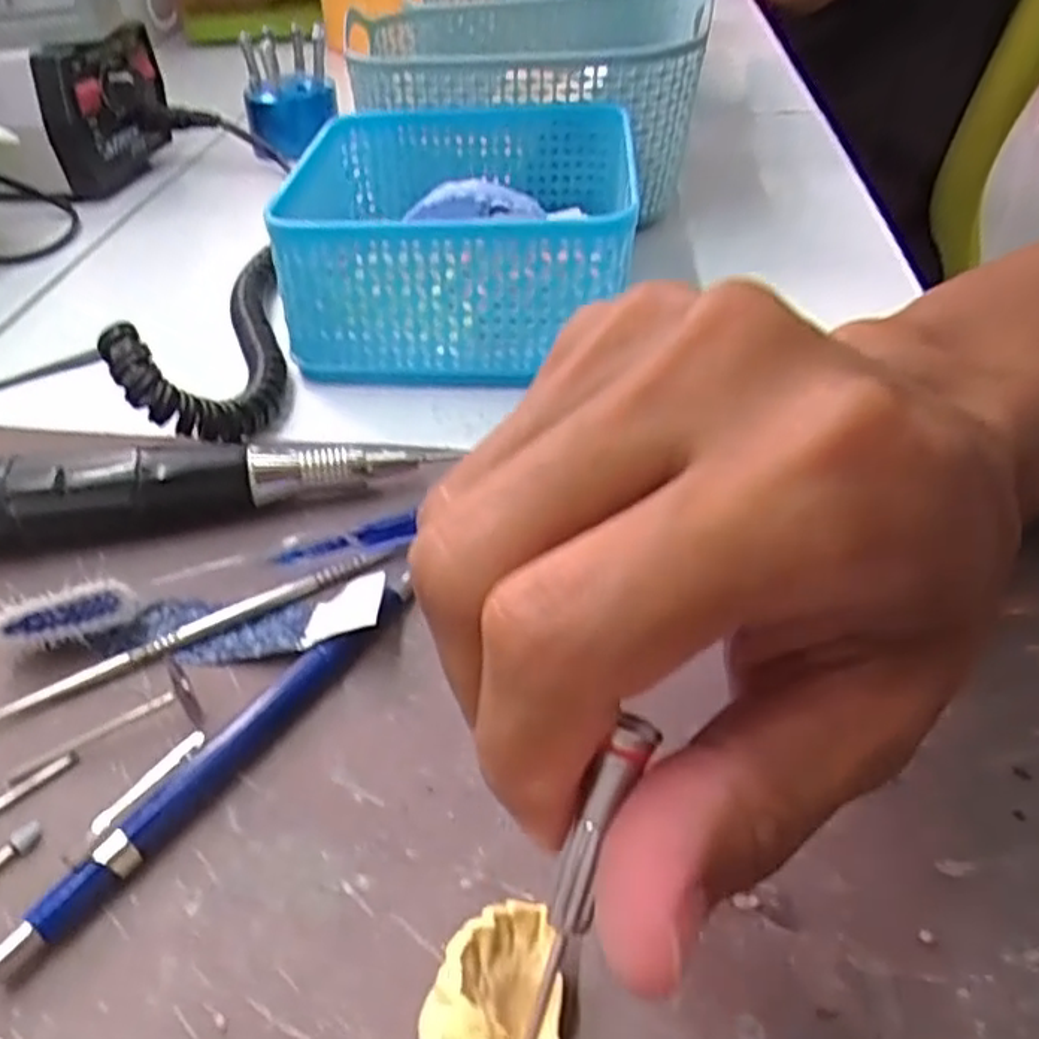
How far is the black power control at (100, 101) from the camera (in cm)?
51.6
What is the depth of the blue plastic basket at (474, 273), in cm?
35.0
